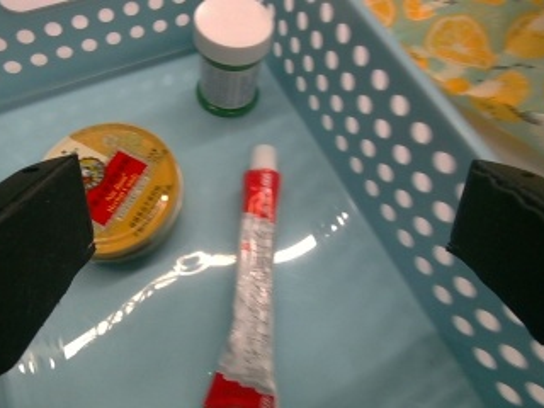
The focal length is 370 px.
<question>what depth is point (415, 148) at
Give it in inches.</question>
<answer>6.2 inches</answer>
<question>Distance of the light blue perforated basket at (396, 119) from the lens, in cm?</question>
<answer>16.1 centimeters</answer>
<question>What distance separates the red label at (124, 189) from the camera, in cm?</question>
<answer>17.2 centimeters</answer>
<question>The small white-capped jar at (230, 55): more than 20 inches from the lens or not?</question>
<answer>No</answer>
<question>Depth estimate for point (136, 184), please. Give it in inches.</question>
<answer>6.8 inches</answer>
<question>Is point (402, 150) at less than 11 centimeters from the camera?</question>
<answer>No</answer>
